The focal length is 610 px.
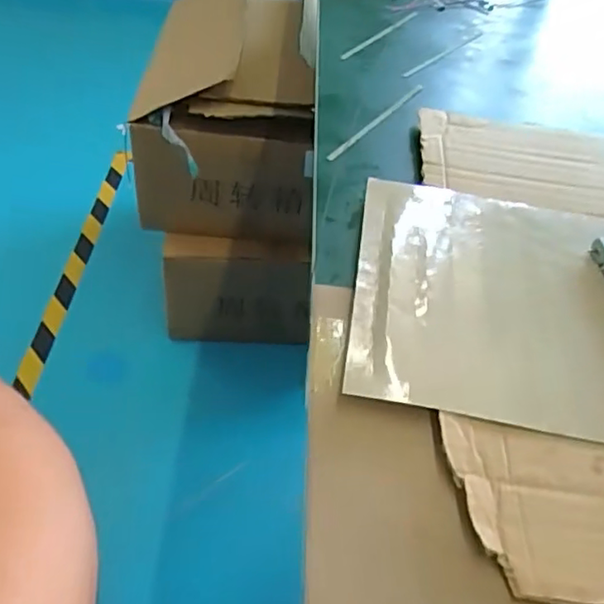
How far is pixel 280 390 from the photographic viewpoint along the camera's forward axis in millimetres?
1297

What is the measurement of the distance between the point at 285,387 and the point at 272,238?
1.059ft

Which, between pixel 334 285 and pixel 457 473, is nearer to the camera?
pixel 457 473

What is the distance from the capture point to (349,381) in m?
0.345

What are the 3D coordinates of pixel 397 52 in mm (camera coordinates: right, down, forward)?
(106, -277, 657)

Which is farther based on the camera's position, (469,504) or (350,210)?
(350,210)

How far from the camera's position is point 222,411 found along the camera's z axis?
1329 mm

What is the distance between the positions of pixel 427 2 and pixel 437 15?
0.039 meters

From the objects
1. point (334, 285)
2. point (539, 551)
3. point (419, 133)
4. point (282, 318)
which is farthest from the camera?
point (282, 318)

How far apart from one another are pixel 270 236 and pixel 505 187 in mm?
739

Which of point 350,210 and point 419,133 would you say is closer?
point 350,210

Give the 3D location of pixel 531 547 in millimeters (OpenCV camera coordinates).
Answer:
(108, 115, 297)

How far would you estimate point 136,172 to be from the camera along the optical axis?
1.101 meters

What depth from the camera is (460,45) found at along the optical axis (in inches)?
26.72

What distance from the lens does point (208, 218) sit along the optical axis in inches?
45.58

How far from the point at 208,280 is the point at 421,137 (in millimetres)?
767

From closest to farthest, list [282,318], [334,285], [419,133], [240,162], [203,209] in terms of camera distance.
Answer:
[334,285] < [419,133] < [240,162] < [203,209] < [282,318]

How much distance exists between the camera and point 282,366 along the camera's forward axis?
51.50 inches

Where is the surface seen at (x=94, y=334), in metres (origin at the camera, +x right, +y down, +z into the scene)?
(-0.481, 0.074, 1.418)

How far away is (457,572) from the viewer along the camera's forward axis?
290 millimetres

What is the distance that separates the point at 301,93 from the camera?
3.092 feet

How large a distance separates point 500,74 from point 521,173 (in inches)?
8.09

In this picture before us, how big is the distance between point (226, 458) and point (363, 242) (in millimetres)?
960
